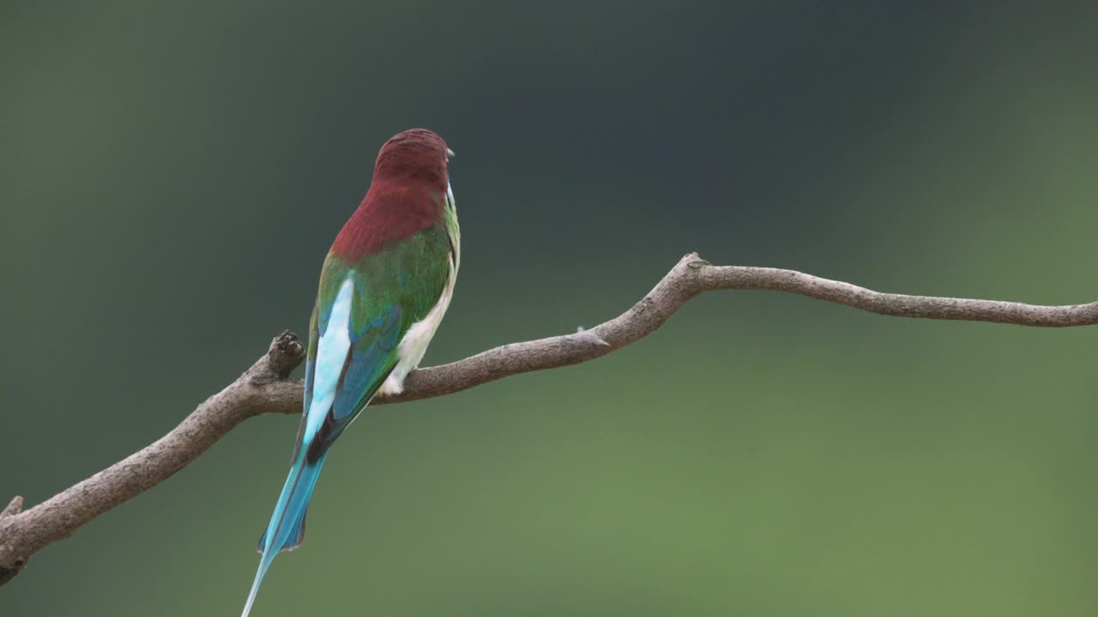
Prompt: In this picture, how far from the camera is the bee-eater bird near (371,313) (mm)? Use a full sentence.
Response: Seen from the camera, the bee-eater bird near (371,313) lies at a depth of 687 millimetres.

Prompt: is the bee-eater bird near (371,313) over 24 millimetres wide
Answer yes or no.
Response: Yes

